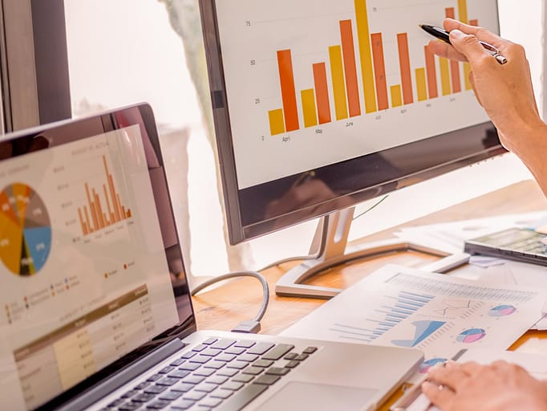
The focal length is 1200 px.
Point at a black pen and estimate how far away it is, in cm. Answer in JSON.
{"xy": [447, 39], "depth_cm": 129.7}
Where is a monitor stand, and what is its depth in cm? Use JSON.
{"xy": [337, 257], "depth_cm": 143.4}
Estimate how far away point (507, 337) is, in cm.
118.2
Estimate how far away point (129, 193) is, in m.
1.092
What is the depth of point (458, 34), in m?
1.275
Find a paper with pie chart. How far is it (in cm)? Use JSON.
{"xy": [423, 314], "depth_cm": 124.8}
